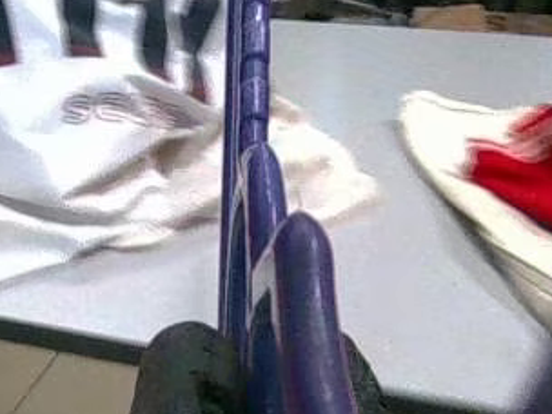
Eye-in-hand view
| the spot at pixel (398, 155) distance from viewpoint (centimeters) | 53 |
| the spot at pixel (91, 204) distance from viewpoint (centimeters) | 37 |
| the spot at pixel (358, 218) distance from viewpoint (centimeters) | 45 |
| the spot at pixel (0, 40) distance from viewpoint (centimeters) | 39 |
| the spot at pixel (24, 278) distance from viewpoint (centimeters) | 36 |
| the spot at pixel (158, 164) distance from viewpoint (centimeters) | 42 |
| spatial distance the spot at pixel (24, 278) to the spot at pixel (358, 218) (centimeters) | 20 |
